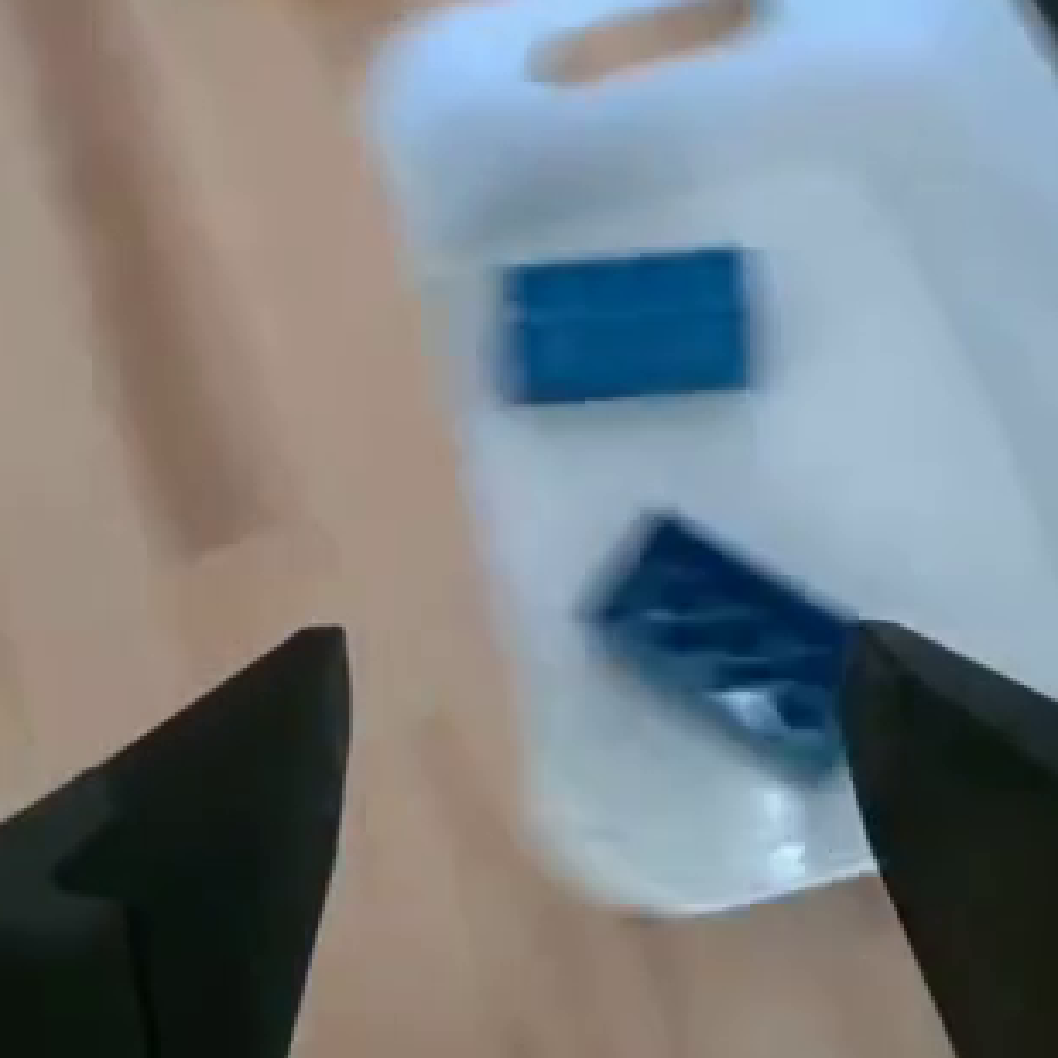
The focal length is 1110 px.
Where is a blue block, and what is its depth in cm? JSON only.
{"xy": [631, 323], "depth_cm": 26.5}
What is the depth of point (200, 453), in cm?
30.1
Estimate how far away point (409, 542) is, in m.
0.28
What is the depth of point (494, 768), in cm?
25.6
